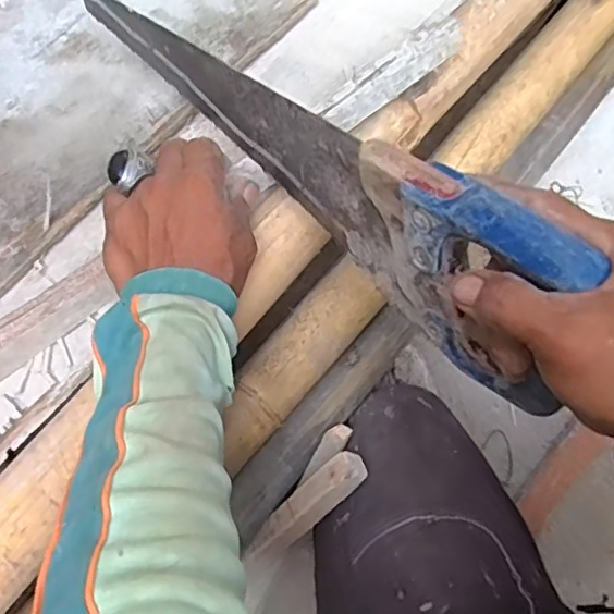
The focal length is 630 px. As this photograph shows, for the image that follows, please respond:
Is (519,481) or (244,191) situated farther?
(519,481)

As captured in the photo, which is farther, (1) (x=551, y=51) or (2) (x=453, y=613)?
(1) (x=551, y=51)

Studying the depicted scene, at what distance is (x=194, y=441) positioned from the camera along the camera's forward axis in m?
0.312

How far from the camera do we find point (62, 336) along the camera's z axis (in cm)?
42.5

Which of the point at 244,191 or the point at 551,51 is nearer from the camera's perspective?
the point at 244,191

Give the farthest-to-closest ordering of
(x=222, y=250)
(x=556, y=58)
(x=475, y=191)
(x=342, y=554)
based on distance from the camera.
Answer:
(x=556, y=58) > (x=342, y=554) > (x=222, y=250) > (x=475, y=191)

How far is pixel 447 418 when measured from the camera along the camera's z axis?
1.897 ft

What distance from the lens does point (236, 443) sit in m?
0.489

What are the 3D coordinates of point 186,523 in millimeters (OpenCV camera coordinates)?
(-54, 96, 273)

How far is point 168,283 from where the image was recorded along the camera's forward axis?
1.251 ft

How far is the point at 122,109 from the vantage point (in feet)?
1.721

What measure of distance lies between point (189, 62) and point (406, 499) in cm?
36.5

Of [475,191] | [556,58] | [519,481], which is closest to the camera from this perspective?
[475,191]

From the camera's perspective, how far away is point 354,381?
0.556 meters

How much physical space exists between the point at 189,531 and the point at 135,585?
3.3 cm

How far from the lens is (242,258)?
0.409 meters

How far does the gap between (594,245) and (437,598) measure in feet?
0.943

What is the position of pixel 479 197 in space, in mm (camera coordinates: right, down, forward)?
(82, -52, 306)

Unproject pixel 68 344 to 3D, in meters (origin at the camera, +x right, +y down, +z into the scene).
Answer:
(-0.165, 0.026, 0.424)

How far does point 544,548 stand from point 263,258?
0.563m

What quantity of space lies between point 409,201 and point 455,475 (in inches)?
10.91

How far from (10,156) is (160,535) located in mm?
384

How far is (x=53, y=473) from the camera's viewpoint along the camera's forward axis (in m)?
0.383
